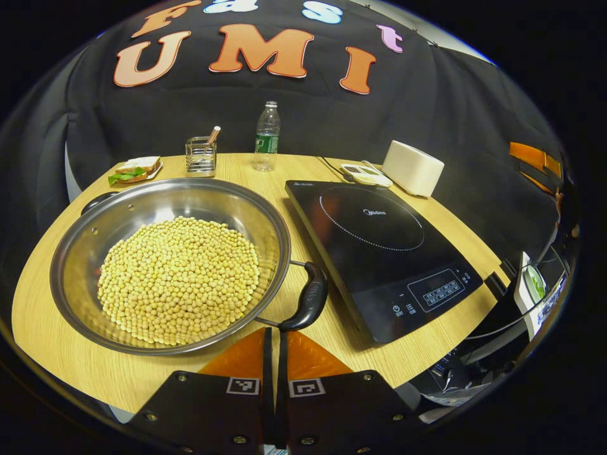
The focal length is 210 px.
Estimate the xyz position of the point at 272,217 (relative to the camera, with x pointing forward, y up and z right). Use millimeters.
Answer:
(235, 14, -36)

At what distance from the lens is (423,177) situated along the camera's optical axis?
53.5 centimetres

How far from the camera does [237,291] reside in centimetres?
19.5

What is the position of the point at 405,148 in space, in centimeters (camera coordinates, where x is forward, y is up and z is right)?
(55.9, 28.9, 34.5)

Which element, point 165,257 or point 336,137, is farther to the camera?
point 336,137

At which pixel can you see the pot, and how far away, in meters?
(166, 265), 0.197 meters

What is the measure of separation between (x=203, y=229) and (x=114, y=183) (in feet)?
1.269

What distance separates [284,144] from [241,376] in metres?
0.812

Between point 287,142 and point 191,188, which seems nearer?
point 191,188

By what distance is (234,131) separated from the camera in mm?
661

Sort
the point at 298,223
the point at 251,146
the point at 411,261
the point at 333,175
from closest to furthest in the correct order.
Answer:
1. the point at 411,261
2. the point at 298,223
3. the point at 333,175
4. the point at 251,146

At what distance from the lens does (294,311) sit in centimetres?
20.8

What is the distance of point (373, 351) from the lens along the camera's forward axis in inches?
6.97

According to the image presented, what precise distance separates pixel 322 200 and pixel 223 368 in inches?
11.97

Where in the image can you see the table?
(59, 354)

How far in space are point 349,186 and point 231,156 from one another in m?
0.419

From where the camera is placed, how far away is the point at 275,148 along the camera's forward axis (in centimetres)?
50.2

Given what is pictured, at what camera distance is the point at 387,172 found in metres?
0.671

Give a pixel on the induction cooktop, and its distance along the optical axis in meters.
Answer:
[381, 253], 0.251 meters

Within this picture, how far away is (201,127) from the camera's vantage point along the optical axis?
61.6 centimetres
